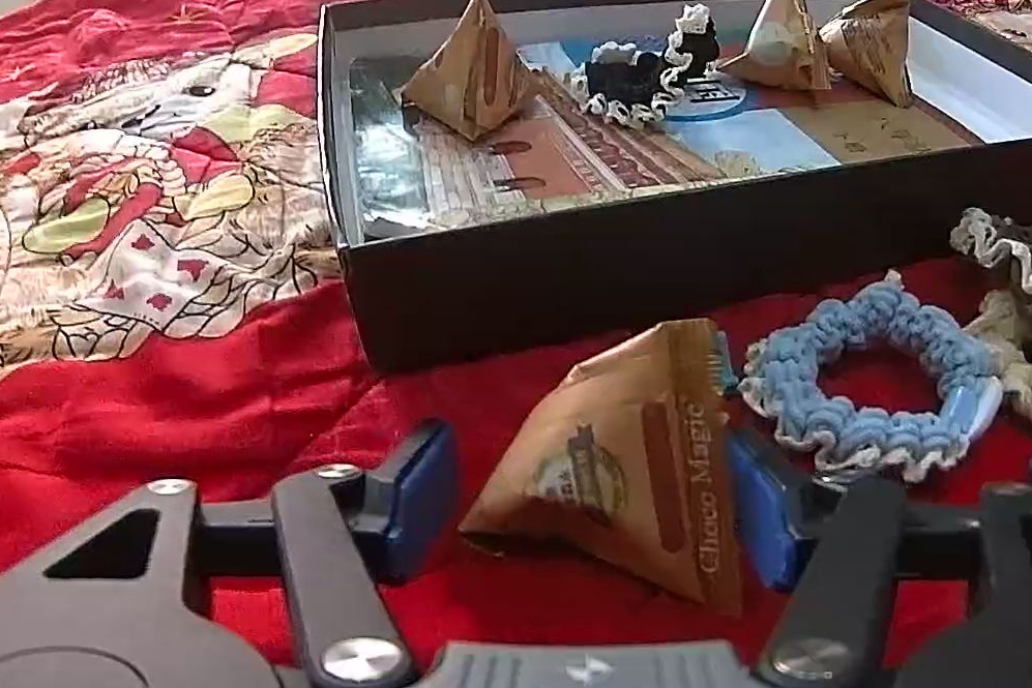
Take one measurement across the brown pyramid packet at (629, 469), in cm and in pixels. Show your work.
True span ≈ 5.1 cm
Edges: (603, 563), (673, 319)
Span in pixels = √((673 − 603)² + (563 − 319)²) = 254 px
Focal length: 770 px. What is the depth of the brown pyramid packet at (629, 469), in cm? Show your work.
Depth = focal length × true span / span in pixels = 770 × 5.1 / 254 = 15.5 cm
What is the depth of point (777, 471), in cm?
11.3
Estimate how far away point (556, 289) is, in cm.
19.8
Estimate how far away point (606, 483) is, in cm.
14.2
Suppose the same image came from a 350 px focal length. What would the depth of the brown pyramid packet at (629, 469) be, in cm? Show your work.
Depth = focal length × true span / span in pixels = 350 × 5.1 / 254 = 7.0 cm
